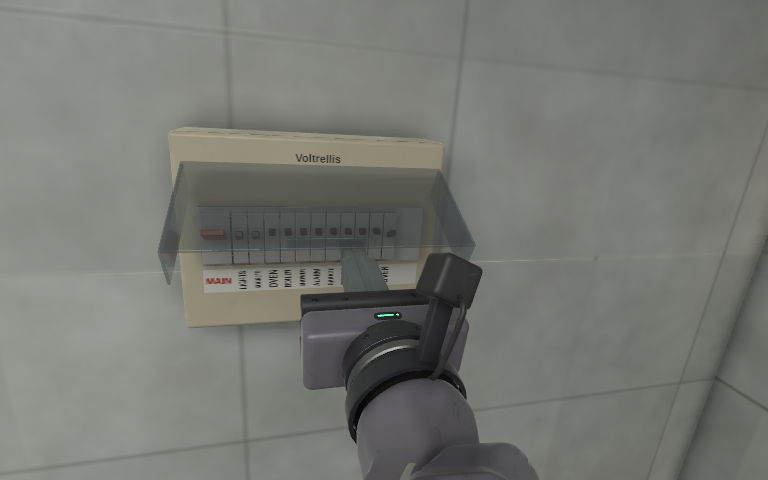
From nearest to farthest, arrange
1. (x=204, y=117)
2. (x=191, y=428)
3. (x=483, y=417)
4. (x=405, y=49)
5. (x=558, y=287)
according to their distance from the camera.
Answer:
(x=204, y=117)
(x=405, y=49)
(x=191, y=428)
(x=558, y=287)
(x=483, y=417)

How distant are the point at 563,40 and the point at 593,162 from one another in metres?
0.196

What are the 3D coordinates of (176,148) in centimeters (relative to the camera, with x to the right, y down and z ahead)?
(-22.3, -9.8, 44.0)

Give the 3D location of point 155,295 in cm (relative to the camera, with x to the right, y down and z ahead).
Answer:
(-31.1, 7.6, 55.6)

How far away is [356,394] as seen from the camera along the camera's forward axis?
218 mm

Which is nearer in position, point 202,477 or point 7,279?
point 7,279

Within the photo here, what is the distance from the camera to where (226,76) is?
0.495 m

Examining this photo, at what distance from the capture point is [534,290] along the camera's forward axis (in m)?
0.715

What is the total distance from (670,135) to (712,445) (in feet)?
2.414

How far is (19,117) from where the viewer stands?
457 millimetres

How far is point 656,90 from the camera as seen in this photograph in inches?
25.56

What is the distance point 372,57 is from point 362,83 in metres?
0.034

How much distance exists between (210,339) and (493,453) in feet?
1.741

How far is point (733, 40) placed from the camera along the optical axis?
0.656 metres

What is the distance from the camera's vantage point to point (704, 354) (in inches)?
34.85

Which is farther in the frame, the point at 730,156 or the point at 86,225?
the point at 730,156

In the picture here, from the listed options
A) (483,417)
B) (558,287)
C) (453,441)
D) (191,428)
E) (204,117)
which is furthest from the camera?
(483,417)

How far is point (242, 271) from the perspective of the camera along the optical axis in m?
0.499

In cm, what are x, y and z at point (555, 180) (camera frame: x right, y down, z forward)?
(27.5, -9.5, 65.5)

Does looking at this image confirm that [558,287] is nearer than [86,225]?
No

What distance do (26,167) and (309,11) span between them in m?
0.378

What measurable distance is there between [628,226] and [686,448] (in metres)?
0.653

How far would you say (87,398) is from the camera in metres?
0.577
